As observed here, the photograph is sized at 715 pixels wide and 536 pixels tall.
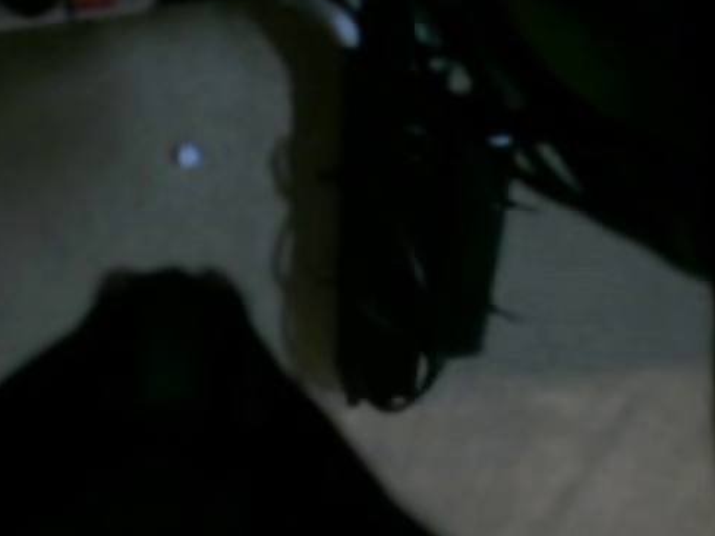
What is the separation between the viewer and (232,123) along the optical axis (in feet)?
2.107

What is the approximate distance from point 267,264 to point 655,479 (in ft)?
1.531

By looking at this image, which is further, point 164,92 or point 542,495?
point 542,495

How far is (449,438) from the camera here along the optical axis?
0.811 m

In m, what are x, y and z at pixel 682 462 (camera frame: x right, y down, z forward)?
(0.311, 0.196, 0.873)

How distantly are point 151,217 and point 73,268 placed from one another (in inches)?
3.33

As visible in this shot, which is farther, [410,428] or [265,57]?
[410,428]

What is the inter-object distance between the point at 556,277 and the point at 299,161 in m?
0.254

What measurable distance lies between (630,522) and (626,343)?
0.220m

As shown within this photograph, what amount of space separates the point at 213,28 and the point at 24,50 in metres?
0.144

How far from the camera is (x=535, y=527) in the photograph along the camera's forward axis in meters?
0.881

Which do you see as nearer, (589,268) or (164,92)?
(164,92)

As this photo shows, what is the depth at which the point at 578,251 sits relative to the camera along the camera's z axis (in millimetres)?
756

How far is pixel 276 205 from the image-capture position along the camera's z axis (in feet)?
2.217

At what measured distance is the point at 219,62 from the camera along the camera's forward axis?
62.2cm

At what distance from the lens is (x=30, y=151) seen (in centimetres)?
62.3

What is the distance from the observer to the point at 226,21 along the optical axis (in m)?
0.611

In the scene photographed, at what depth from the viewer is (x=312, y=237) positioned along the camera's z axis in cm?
69.0

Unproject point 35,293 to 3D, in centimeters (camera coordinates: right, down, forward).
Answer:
(-28.4, 1.9, 67.4)

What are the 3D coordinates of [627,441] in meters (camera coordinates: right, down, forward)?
(0.255, 0.172, 0.851)

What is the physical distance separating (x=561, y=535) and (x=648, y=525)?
0.087m
